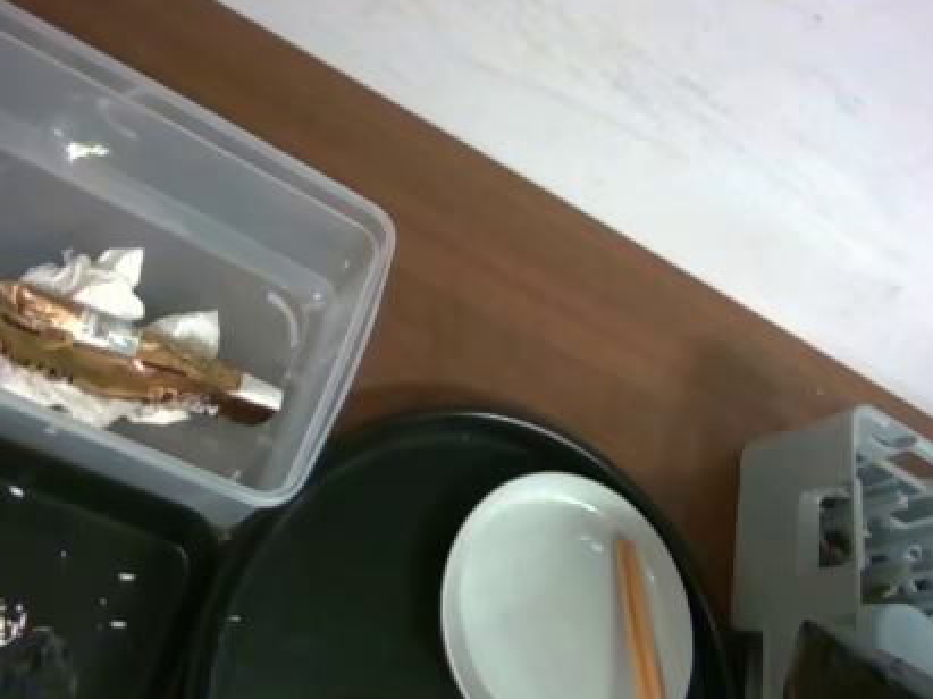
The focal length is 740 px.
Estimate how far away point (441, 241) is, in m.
0.566
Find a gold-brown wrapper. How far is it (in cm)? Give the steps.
Position in the image: (55, 337)
Edges: (90, 392), (117, 320)
Size in the image = sqrt((117 - 90)^2 + (392 - 320)^2) = 77 px
True size ≈ 4.0 cm
Depth = focal length * true size / size in the image = 740 * 4.0 / 77 = 38.4 cm
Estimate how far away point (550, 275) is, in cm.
60.2
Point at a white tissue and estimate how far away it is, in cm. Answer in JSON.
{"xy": [96, 282], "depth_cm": 38.2}
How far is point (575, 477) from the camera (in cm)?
50.8
